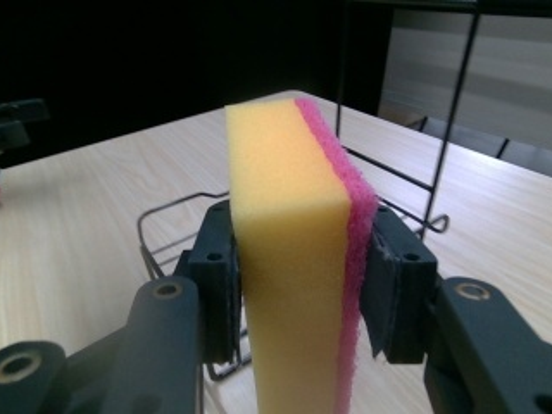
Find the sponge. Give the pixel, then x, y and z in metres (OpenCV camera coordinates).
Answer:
(292,250), at (0.004, 0.010, 0.082)

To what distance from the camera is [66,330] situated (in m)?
0.27

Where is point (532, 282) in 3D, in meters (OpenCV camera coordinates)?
(0.192, 0.056, 0.285)

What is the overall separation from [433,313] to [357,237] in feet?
0.07

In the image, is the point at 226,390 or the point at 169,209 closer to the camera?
the point at 226,390

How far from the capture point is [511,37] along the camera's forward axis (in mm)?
1214

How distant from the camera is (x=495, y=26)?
48.63 inches

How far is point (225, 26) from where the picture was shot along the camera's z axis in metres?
0.92

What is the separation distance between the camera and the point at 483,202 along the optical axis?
1.225ft

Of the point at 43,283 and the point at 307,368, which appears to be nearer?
the point at 307,368

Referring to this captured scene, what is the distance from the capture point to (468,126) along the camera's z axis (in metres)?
1.45

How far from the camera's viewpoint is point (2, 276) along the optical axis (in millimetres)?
325

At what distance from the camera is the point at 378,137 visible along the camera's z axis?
0.51m

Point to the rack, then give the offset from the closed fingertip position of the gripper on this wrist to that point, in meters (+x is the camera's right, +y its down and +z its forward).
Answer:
(175, 226), offset (-0.106, 0.013, 0.259)

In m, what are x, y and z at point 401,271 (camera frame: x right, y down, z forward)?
(0.024, 0.012, 0.072)

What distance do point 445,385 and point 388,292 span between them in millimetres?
19

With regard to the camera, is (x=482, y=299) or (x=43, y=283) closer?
(x=482, y=299)

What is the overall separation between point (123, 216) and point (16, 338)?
0.16 m

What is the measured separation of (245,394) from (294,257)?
0.577 ft
